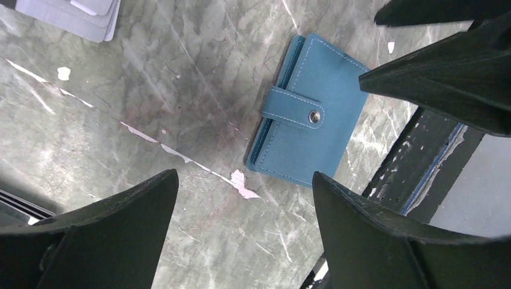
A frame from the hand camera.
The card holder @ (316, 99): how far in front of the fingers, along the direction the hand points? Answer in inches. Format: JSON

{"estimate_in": 2.6}

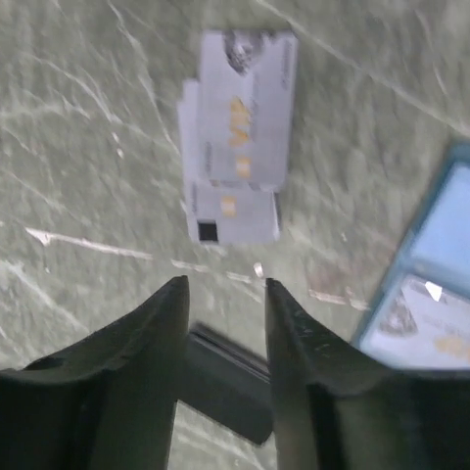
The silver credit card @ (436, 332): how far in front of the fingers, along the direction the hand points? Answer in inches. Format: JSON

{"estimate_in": 1.8}

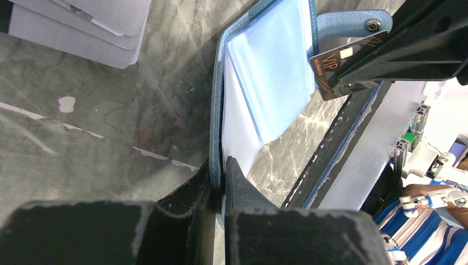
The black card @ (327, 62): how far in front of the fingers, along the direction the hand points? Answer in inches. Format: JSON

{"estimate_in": 3.3}

